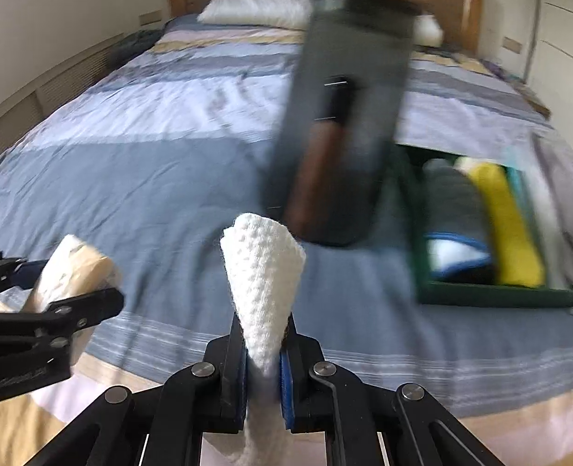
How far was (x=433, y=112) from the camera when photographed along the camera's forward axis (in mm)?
488

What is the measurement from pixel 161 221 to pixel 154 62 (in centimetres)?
89.2

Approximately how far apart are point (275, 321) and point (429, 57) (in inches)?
47.96

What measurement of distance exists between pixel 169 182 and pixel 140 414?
12.73 inches

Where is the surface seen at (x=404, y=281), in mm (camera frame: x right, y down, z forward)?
(109, 44, 247)

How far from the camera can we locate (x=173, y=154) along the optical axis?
384mm

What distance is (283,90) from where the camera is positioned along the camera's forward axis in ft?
1.75

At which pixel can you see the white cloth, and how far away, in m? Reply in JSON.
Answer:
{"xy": [264, 291], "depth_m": 0.090}

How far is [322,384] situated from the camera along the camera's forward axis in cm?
7.0

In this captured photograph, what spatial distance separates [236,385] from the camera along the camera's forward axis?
7.0cm

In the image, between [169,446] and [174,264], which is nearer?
[169,446]

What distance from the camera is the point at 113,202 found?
1.051 feet

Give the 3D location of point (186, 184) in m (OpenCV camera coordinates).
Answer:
(-0.122, -0.060, 0.334)

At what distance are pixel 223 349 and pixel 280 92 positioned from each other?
1.765 ft

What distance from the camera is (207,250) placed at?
0.876ft

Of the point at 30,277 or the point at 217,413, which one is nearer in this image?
the point at 217,413

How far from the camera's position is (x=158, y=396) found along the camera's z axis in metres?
0.06

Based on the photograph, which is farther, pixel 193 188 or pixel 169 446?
pixel 193 188
